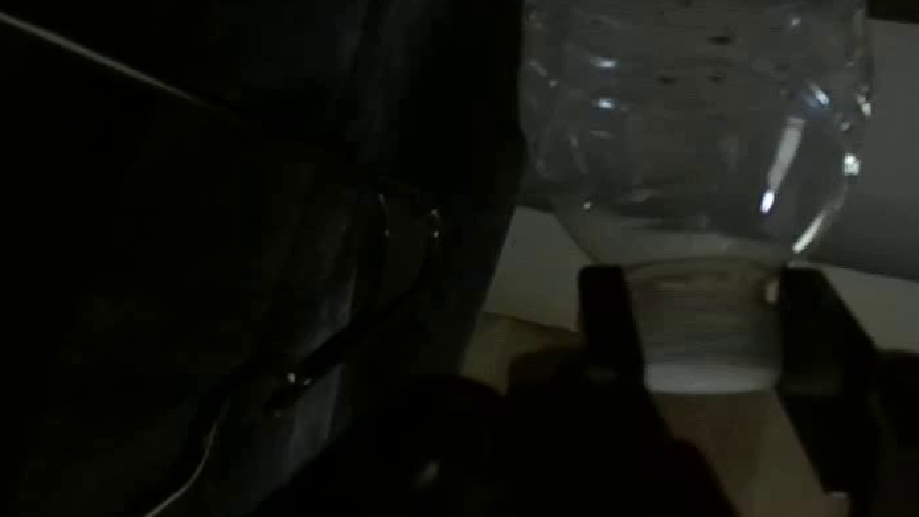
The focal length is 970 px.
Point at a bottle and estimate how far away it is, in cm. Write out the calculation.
Pixel: (697, 31)
Edge pixels: (522, 66), (868, 66)
Size in the image = 868 - 522 = 346 px
Physical size: about 5.8 cm
Distance from the camera = focal length * physical size / size in the image = 970 * 5.8 / 346 = 16.3 cm
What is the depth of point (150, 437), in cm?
29.2
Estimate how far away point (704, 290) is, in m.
0.161
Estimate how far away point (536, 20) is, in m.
0.167
